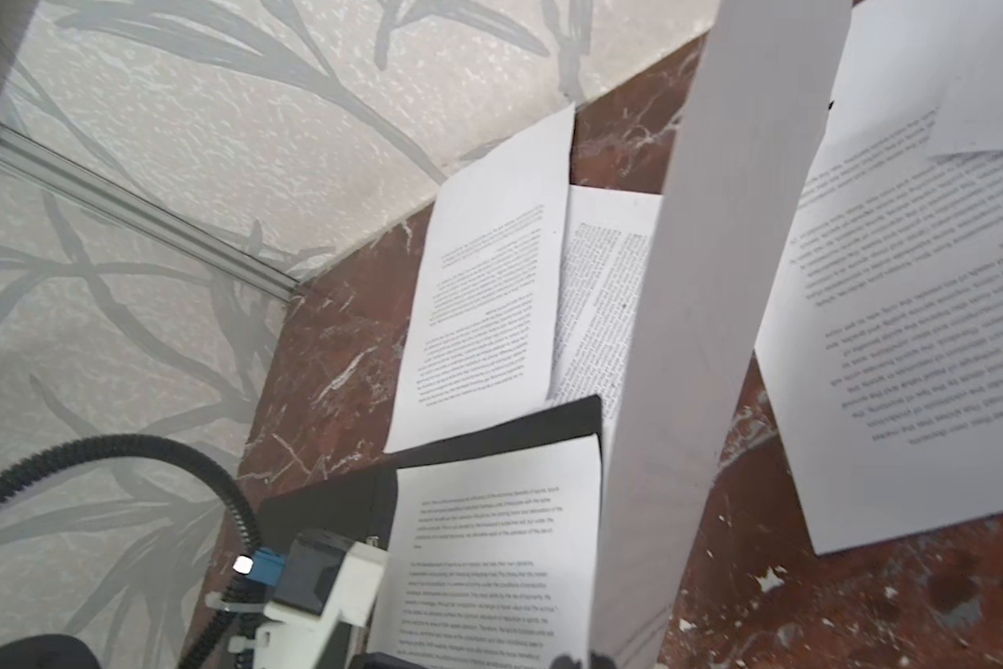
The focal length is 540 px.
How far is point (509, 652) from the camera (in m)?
0.341
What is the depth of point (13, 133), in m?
0.644
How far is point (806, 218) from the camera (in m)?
0.320
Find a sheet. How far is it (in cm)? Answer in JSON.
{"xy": [476, 366], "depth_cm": 47.0}
